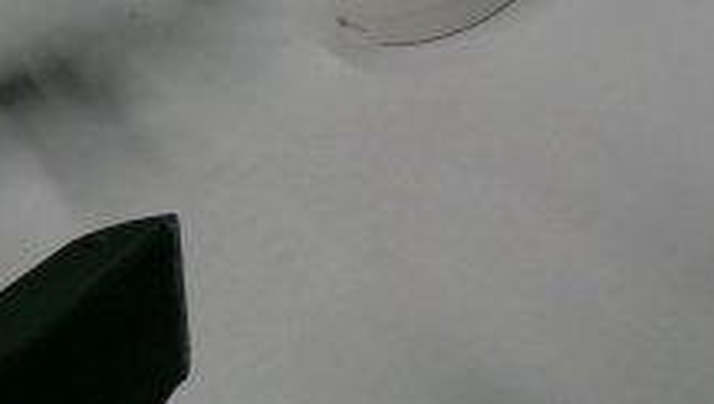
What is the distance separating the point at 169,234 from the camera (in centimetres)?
9.0

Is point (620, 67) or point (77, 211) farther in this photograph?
point (77, 211)

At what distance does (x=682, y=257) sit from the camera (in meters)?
0.18

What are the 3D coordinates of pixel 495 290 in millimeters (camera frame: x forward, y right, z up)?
(200, 39, -25)

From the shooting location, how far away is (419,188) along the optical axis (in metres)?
0.24

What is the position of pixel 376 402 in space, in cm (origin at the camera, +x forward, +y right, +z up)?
(19.4, 0.6, -5.4)

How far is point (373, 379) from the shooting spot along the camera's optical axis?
0.653 ft

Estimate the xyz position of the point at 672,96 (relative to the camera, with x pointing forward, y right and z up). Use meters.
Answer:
(0.216, 0.100, 0.034)

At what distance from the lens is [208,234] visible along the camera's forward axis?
266 millimetres

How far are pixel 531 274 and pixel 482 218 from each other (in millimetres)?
27

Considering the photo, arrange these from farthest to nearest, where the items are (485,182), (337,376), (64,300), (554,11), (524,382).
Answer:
(554,11) > (485,182) > (337,376) > (524,382) > (64,300)

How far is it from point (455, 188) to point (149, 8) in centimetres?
25.0

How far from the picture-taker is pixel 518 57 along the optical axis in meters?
0.26

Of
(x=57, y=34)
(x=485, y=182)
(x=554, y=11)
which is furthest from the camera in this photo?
(x=57, y=34)

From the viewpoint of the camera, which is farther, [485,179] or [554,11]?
[554,11]

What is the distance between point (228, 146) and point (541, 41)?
13.0 centimetres

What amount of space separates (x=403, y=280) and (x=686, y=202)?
8.5cm

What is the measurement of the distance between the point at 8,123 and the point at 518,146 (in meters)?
0.27

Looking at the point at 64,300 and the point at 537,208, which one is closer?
the point at 64,300

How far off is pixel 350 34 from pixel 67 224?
13.9 centimetres

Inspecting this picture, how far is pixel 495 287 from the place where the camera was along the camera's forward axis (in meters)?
0.20

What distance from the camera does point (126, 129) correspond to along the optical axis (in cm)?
33.4

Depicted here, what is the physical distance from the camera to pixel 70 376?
0.07 m
